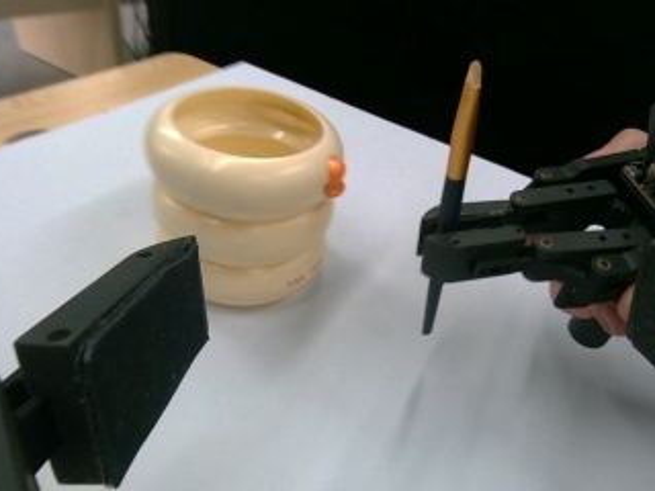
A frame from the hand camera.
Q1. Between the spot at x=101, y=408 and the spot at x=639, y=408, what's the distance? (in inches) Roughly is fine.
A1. about 12 in

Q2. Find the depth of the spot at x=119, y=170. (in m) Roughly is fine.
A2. about 0.35 m

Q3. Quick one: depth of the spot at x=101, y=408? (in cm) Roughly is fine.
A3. about 6 cm

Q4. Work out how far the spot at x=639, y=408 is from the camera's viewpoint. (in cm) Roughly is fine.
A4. about 25 cm

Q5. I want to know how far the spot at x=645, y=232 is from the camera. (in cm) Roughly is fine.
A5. about 17 cm

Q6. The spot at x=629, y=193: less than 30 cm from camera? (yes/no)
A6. yes

